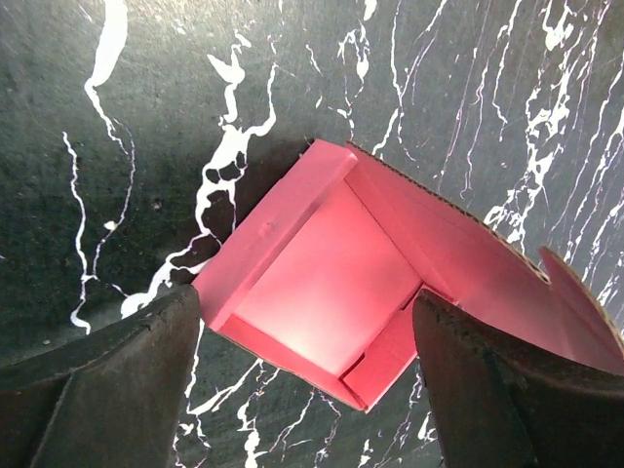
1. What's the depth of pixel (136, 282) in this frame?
~15.1 cm
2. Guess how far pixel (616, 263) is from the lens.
~44.8 cm
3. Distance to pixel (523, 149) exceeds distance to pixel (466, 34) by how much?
~6.4 cm
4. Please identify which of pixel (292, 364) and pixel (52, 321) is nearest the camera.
pixel (52, 321)
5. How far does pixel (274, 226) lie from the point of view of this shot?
~15.2 cm
